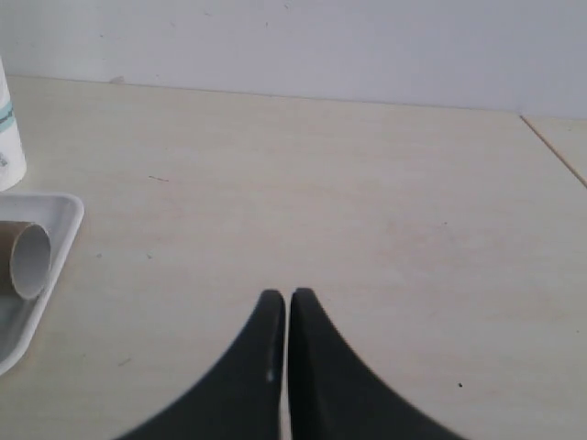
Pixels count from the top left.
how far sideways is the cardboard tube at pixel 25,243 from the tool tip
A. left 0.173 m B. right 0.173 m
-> A. left 0.173 m
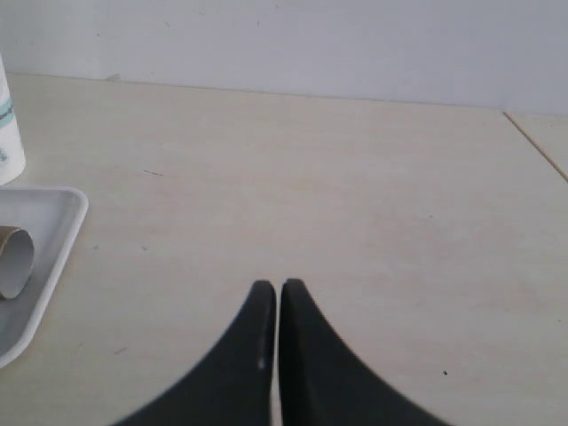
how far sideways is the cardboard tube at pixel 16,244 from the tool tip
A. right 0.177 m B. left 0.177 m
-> B. left 0.177 m
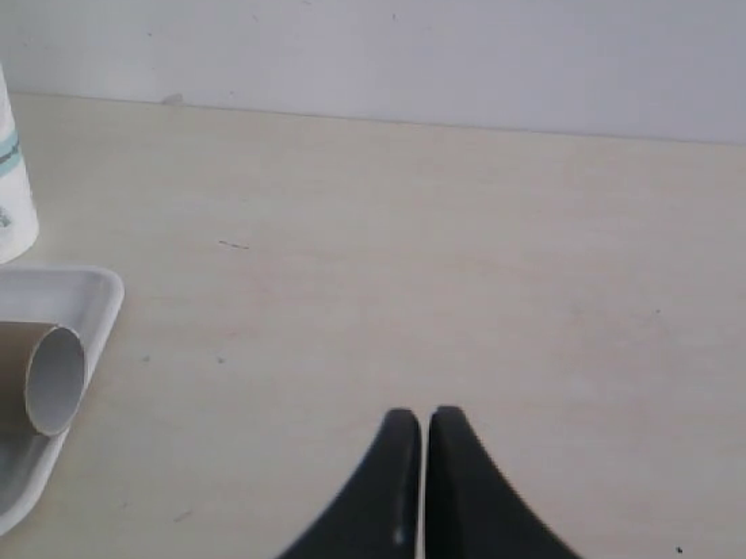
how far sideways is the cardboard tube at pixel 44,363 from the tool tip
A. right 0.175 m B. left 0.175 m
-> B. left 0.175 m
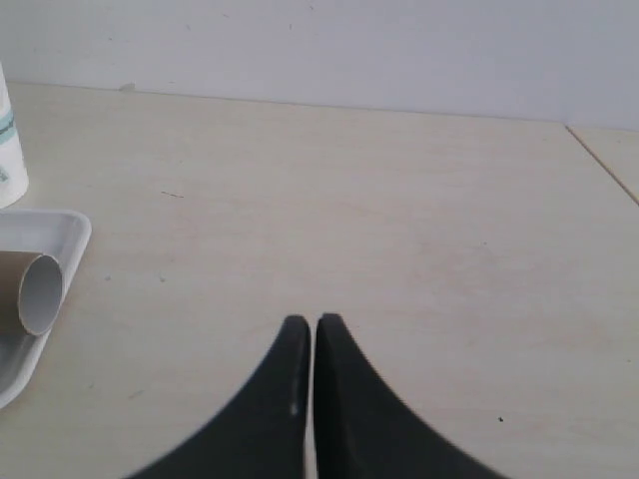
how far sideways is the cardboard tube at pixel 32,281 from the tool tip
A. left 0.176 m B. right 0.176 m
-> A. left 0.176 m
